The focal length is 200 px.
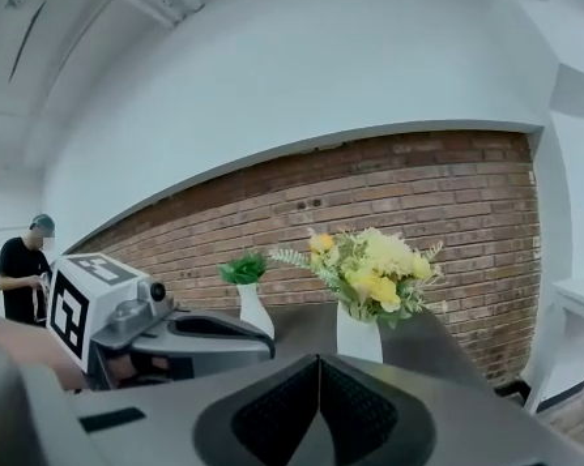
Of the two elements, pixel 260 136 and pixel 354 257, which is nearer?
pixel 354 257

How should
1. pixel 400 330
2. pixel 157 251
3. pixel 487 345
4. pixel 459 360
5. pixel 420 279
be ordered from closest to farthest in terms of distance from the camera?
pixel 420 279 → pixel 459 360 → pixel 400 330 → pixel 487 345 → pixel 157 251

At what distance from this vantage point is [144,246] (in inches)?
48.06

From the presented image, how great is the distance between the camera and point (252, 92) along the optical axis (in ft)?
2.576

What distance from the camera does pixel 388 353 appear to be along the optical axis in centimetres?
38.3

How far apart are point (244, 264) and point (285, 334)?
10.85 inches

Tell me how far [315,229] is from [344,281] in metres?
0.600

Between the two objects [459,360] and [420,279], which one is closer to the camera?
[420,279]

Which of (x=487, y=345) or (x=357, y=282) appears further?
(x=487, y=345)

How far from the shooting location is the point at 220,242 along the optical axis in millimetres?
1002

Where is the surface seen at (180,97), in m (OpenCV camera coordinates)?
(-0.609, -0.738, 0.924)

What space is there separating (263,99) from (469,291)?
1.206m

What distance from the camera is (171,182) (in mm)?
930

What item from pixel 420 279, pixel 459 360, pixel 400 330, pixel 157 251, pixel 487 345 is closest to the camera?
pixel 420 279

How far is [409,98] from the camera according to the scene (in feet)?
1.930

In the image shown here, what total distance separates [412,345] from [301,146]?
781 mm

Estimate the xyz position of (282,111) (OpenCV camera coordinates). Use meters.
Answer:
(-0.046, -0.485, 0.742)

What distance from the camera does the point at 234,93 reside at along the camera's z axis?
815mm

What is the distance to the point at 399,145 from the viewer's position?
72.1 cm

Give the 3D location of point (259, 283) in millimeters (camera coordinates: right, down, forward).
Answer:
(-163, 245, 938)

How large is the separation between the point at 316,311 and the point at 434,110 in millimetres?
901

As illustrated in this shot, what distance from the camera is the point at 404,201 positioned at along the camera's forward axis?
0.720 meters

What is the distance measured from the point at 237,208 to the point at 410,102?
86.3 centimetres
